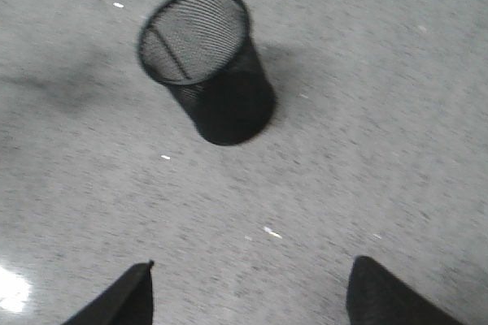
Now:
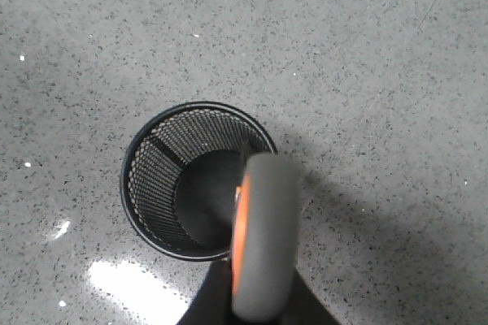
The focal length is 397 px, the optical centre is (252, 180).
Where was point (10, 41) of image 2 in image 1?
[62, 62]
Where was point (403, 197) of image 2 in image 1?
[375, 58]
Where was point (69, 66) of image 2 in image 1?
[105, 63]
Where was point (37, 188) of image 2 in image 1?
[93, 144]
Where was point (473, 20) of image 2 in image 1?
out of view
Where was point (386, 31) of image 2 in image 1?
out of view
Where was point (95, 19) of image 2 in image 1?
[119, 31]
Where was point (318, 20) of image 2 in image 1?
out of view
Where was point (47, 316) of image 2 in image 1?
[113, 227]
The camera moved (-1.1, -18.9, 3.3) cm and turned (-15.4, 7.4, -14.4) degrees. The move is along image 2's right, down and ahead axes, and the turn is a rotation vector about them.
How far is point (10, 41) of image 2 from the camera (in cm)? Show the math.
Same point in image 1: (62, 62)
Lens distortion: small
Corrected for the turn = (62, 62) rotated by (15.4, -7.4, 14.4) degrees = (19, -147)
Disparity in y = -147 - 41 = -188 px
Pixels from centre = -147 - 180 = -327 px
Depth = (focal length * move down - pixels from centre * move ahead) / disparity = (397 * (-18.9) - (-327) * 3.3) / (-188) = (-7503.3 - (-1079.1)) / (-188) = -6424.2 / (-188) = 34.2 cm
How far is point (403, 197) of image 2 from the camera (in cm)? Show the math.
Same point in image 1: (375, 58)
Lens distortion: small
Corrected for the turn = (375, 58) rotated by (15.4, -7.4, 14.4) degrees = (374, -31)
Disparity in y = -31 - 197 = -228 px
Pixels from centre = -31 - 180 = -211 px
Depth = (focal length * move down - pixels from centre * move ahead) / disparity = (397 * (-18.9) - (-211) * 3.3) / (-228) = (-7503.3 - (-696.3)) / (-228) = -6807 / (-228) = 29.9 cm
